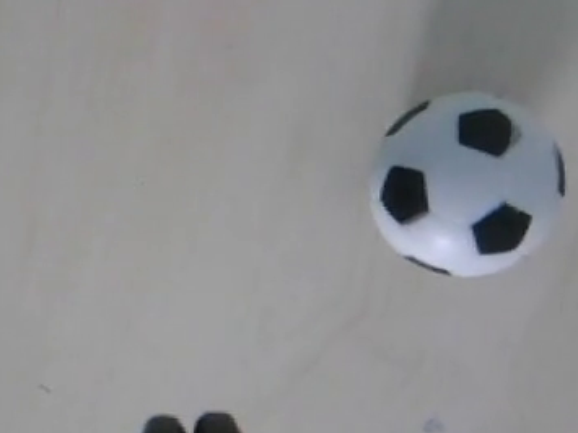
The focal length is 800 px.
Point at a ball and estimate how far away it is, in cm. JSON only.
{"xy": [468, 178], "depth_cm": 14.1}
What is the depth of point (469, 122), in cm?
14.4
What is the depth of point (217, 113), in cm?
17.4
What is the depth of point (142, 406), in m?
0.196
